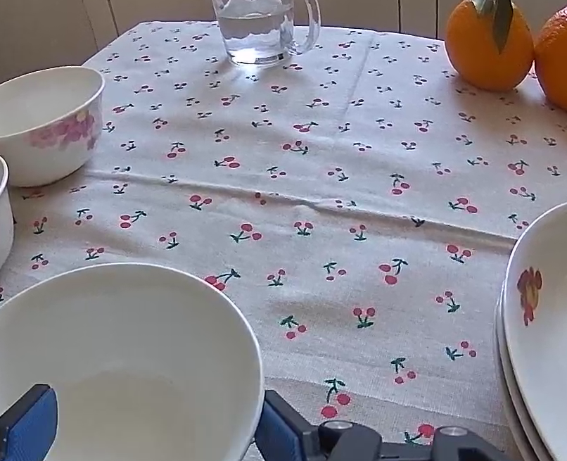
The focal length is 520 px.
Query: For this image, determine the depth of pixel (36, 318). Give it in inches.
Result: 6.4 inches
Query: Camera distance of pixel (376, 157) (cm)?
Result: 33.6 centimeters
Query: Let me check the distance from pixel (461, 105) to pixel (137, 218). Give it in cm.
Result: 26.5 centimeters
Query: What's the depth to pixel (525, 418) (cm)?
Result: 15.3 centimeters
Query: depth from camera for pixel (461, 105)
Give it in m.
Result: 0.394 meters
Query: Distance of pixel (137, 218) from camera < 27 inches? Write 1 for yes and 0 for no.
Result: 1
